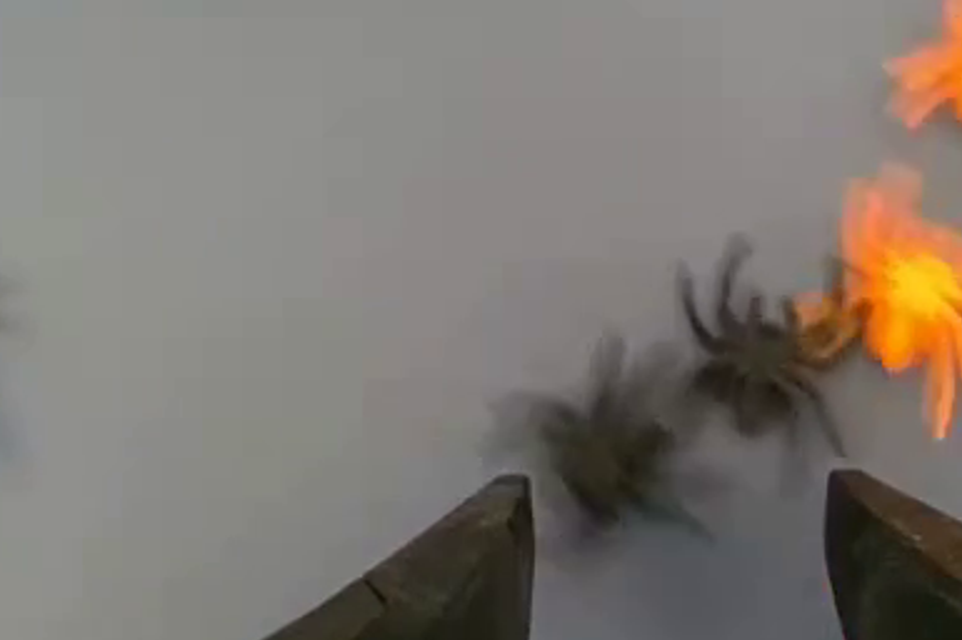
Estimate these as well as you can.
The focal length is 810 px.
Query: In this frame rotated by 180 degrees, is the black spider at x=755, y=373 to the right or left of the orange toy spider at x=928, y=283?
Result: right
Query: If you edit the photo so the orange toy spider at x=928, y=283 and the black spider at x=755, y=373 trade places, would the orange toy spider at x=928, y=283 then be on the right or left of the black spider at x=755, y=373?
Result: left
